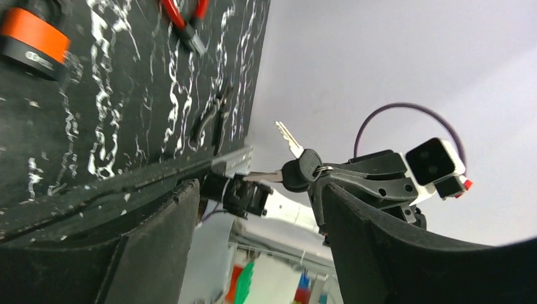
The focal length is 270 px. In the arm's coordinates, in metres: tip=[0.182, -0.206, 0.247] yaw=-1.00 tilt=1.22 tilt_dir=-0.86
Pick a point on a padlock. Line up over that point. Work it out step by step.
Padlock: at (34, 42)
Where the gripper would land: left of the image
Gap right in the image ≈ 0.053 m
Gap up in the image ≈ 0.031 m
Image right, in the arm's axes = (cos(yaw), sin(yaw)) = (cos(-1.00), sin(-1.00)) = (0.540, -0.841)
Image up, in the arm's axes = (-sin(yaw), cos(yaw)) = (0.841, 0.540)
Move = gap right * image right + gap up * image up = 0.053 * (0.540, -0.841) + 0.031 * (0.841, 0.540) = (0.055, -0.028) m
Goal = tip + move = (0.182, -0.206) + (0.055, -0.028) = (0.237, -0.234) m
Length of the move = sqrt(0.055^2 + (-0.028)^2) = 0.062 m
Lined up already (within 0.02 m)? 0.062 >= 0.02, so no
